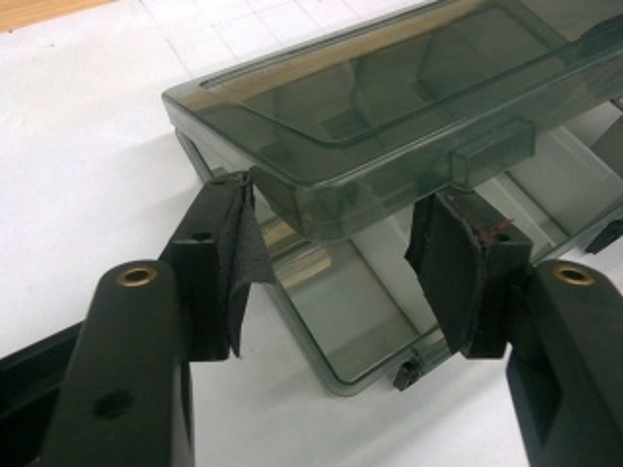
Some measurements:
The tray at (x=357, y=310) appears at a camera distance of 18.5 cm.
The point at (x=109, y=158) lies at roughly 21.8 cm from the camera.
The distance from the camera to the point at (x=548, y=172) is 20.3 cm.
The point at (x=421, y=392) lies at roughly 17.2 cm from the camera.
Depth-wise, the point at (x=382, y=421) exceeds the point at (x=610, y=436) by 11.5 cm.
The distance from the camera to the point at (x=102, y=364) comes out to 5.8 cm.
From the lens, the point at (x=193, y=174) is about 21.6 cm away.
